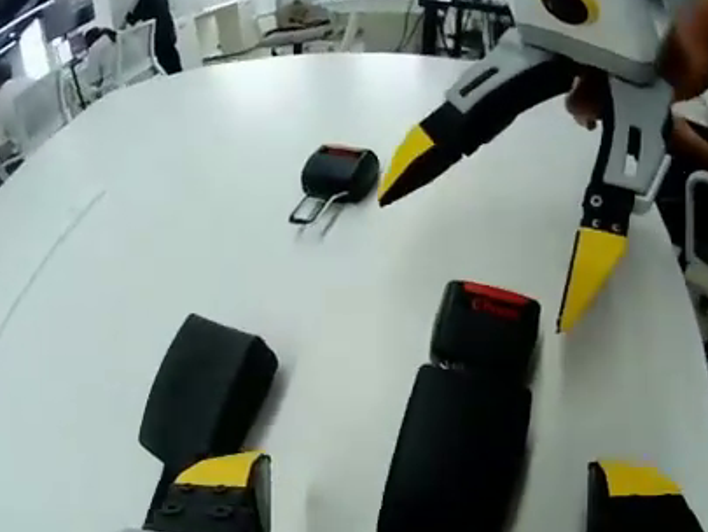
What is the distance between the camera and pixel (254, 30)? About 346.2 cm.
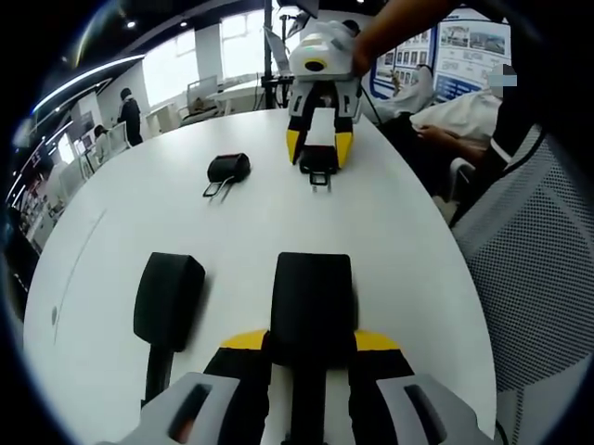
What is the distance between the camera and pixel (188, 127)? About 51.1 cm.
